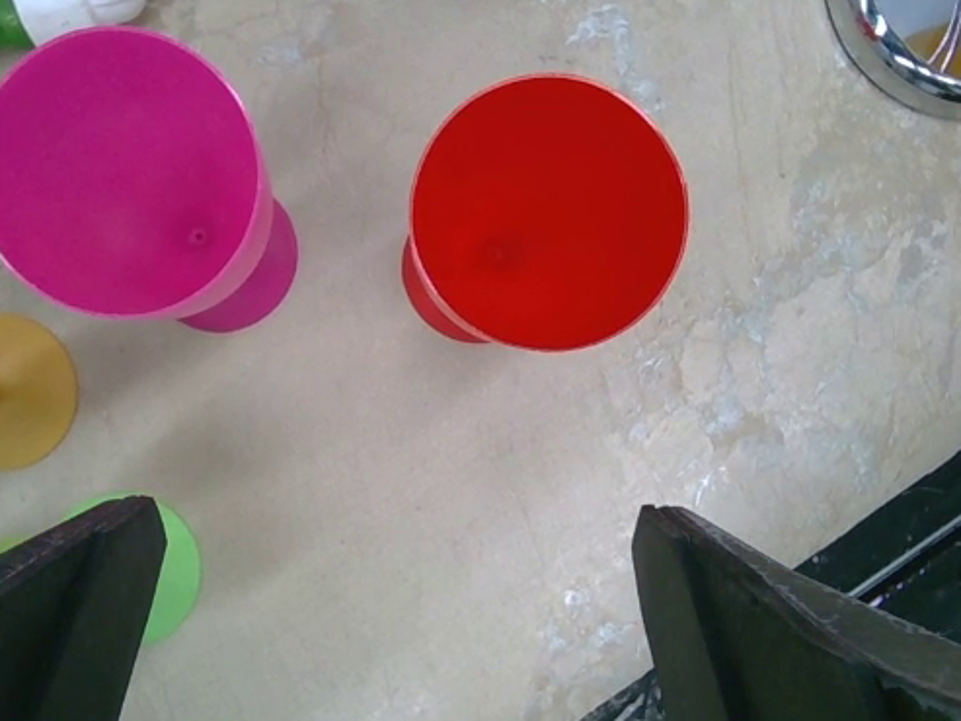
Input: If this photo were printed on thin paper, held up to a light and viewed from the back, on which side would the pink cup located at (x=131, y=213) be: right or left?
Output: right
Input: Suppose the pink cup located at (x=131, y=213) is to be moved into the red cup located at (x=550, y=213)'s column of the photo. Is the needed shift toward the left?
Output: no
